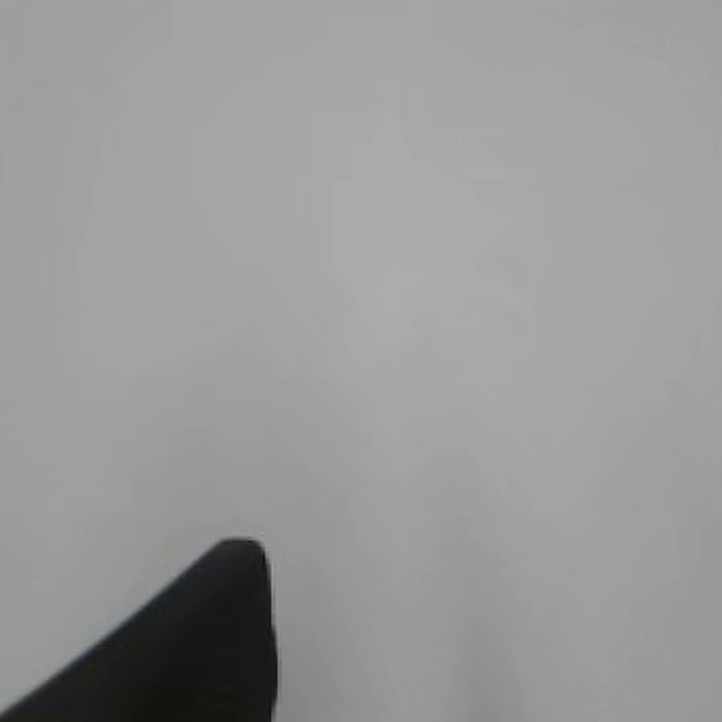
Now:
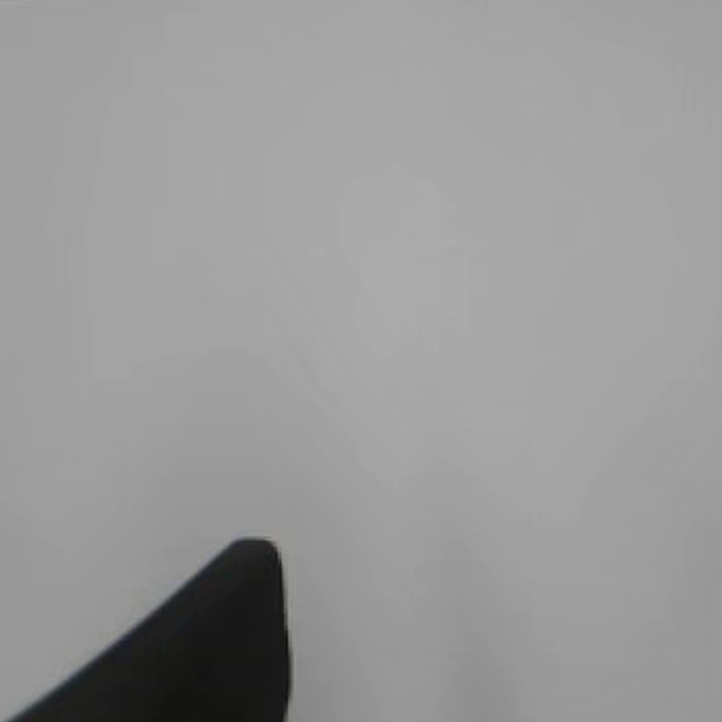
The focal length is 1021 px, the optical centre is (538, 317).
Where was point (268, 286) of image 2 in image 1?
[267, 269]
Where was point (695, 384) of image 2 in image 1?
[696, 370]
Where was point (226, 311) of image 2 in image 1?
[225, 295]
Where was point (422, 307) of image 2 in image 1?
[422, 291]
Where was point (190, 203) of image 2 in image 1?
[189, 184]
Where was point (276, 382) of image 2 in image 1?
[276, 367]
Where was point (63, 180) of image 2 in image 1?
[61, 160]
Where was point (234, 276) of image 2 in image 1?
[234, 259]
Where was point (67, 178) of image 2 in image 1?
[66, 158]
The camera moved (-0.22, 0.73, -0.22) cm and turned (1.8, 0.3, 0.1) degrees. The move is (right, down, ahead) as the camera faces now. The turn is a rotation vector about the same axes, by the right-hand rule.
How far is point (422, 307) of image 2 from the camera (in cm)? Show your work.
Match in image 1: (422, 291)
Lens distortion: small
Corrected for the turn = (422, 291) rotated by (-1.8, -0.3, -0.1) degrees = (417, 323)
Parallax in y = 323 - 307 = 16 px
Pixels from centre = 323 - 317 = 6 px
Depth = (focal length * move down - pixels from centre * move ahead) / parallax = (1021 * 0.73 - 6 * (-0.22)) / 16 = (745.33 - (-1.32)) / 16 = 746.65 / 16 = 46.7 cm
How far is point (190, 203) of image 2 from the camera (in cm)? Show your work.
Match in image 1: (189, 184)
Lens distortion: small
Corrected for the turn = (189, 184) rotated by (-1.8, -0.3, -0.1) degrees = (184, 217)
Parallax in y = 217 - 203 = 14 px
Pixels from centre = 217 - 317 = -100 px
Depth = (focal length * move down - pixels from centre * move ahead) / parallax = (1021 * 0.73 - (-100) * (-0.22)) / 14 = (745.33 - 22) / 14 = 723.33 / 14 = 51.7 cm
